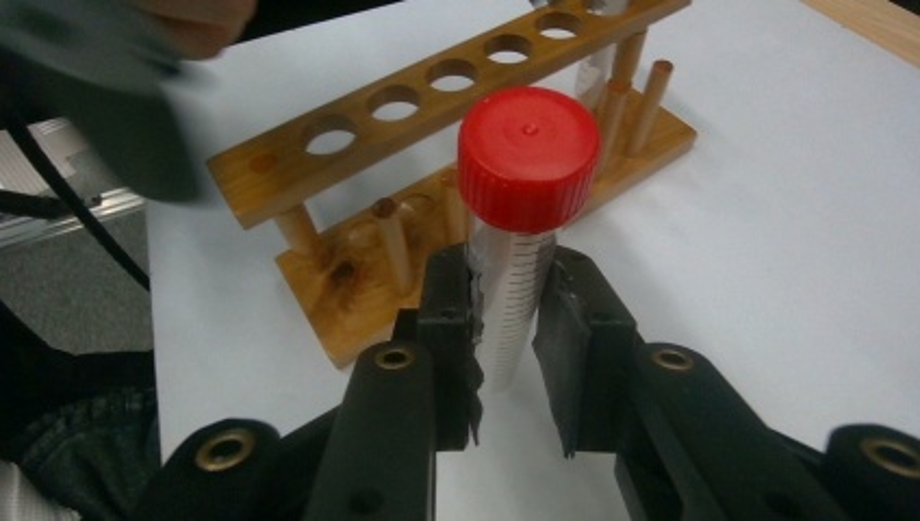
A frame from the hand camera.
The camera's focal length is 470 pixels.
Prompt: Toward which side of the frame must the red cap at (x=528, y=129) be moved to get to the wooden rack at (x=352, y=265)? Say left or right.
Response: left

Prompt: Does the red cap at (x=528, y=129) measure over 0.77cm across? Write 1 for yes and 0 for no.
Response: 1

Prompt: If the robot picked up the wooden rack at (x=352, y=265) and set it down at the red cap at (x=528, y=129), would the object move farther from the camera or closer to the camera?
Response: closer

